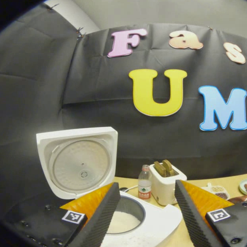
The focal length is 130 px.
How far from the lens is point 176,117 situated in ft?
2.36

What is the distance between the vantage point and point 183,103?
70.2 centimetres

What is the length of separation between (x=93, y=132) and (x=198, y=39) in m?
1.01

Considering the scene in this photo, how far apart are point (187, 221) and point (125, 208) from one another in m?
0.44

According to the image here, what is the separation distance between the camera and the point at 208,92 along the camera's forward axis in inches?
25.49

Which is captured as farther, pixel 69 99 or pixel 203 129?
pixel 69 99

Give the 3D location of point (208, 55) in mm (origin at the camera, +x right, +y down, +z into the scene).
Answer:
(559, -563, 623)

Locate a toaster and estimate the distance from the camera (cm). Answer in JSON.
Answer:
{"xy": [166, 182], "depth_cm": 47.3}

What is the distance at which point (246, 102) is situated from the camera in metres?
0.55

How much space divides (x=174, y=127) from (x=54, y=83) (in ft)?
2.92

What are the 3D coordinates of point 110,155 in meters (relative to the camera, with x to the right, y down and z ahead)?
(-0.047, 0.129, 0.436)

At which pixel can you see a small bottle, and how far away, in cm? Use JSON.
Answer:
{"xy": [144, 187], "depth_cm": 52.4}

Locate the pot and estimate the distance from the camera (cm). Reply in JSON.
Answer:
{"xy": [122, 222], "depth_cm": 34.5}

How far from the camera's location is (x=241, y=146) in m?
0.58

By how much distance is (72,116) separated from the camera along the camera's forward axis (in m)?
0.87

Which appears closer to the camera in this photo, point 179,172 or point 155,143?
point 179,172

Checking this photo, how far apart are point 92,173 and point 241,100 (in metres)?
0.98

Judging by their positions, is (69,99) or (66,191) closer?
(66,191)

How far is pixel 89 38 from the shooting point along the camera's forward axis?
0.88 meters

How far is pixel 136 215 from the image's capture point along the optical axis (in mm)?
365

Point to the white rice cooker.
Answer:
(146,234)

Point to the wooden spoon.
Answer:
(241, 198)
